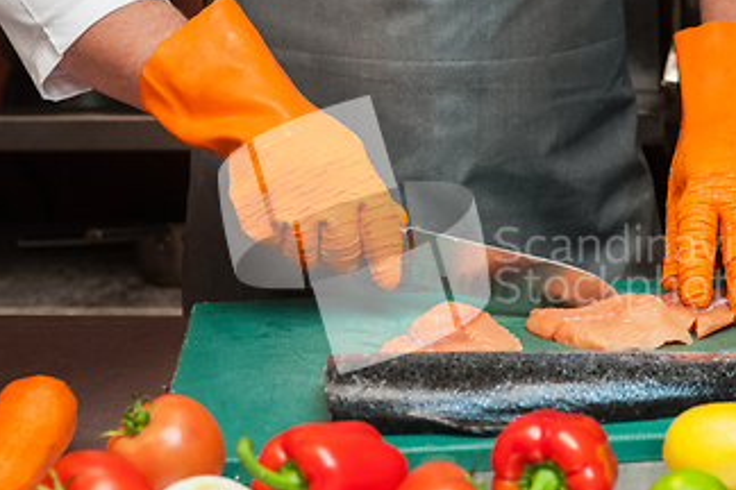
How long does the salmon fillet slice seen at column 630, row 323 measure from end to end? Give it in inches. 7.1 inches.
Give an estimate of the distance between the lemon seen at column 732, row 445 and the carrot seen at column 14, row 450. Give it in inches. 18.8 inches.
